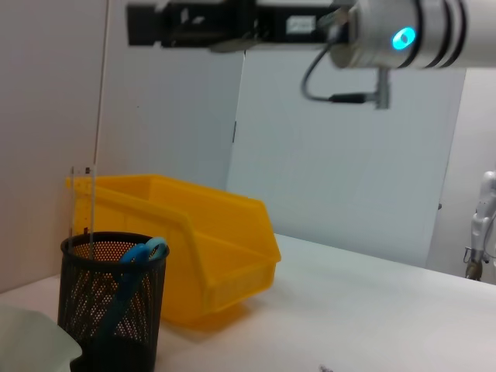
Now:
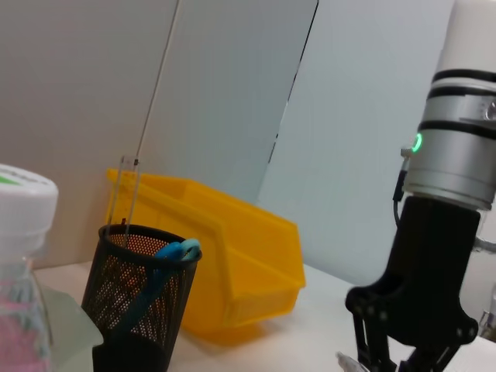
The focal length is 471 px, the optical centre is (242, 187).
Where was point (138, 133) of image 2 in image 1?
[91, 137]
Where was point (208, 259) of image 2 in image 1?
[179, 250]
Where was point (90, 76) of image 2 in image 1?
[29, 88]
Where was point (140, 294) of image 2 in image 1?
[114, 300]
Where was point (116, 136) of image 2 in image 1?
[68, 144]
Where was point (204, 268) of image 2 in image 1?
[176, 259]
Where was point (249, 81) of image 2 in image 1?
[197, 65]
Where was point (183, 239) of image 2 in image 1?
[148, 239]
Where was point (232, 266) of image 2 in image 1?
[208, 252]
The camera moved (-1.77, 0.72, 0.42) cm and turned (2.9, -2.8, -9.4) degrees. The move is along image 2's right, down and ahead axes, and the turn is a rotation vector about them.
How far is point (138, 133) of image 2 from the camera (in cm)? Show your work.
In image 1: (91, 137)
Lens distortion: small
Corrected for the turn = (91, 137) rotated by (-2.9, 2.8, 9.4) degrees = (125, 140)
Shift in x = 125 - 138 = -13 px
Pixels from centre = 125 - 242 = -117 px
Depth = (focal length * move right - pixels from centre * move ahead) / shift = (471 * (-1.77) - (-117) * 0.42) / (-13) = (-833.67 - (-49.14)) / (-13) = -784.53 / (-13) = 60.3 cm
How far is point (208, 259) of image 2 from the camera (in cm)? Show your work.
In image 1: (179, 250)
Lens distortion: small
Corrected for the turn = (179, 250) rotated by (-2.9, 2.8, 9.4) degrees = (190, 265)
Shift in x = 190 - 208 = -18 px
Pixels from centre = 190 - 242 = -52 px
Depth = (focal length * move right - pixels from centre * move ahead) / shift = (471 * (-1.77) - (-52) * 0.42) / (-18) = (-833.67 - (-21.84)) / (-18) = -811.83 / (-18) = 45.1 cm
